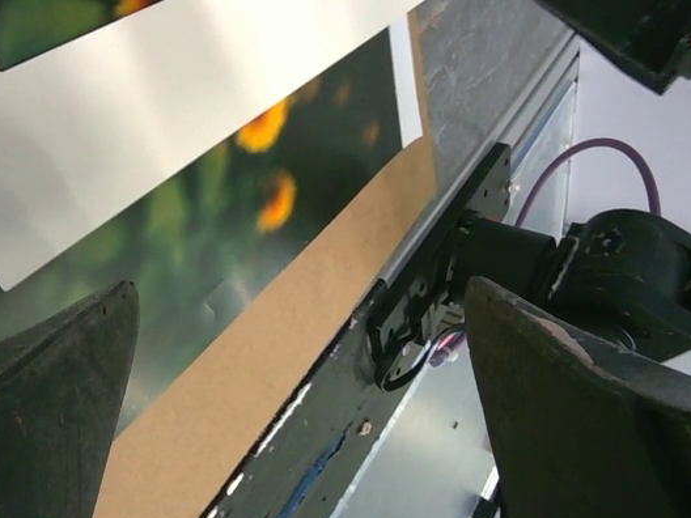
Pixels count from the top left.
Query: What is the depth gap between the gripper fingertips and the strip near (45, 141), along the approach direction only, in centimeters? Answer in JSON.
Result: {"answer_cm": 2.9}
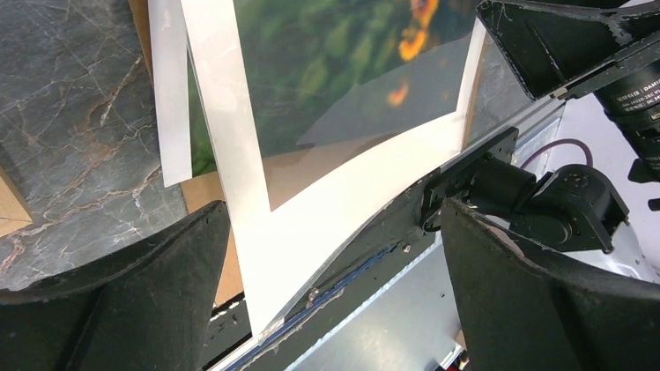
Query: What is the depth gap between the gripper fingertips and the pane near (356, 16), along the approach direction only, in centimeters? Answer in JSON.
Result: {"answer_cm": 13.9}
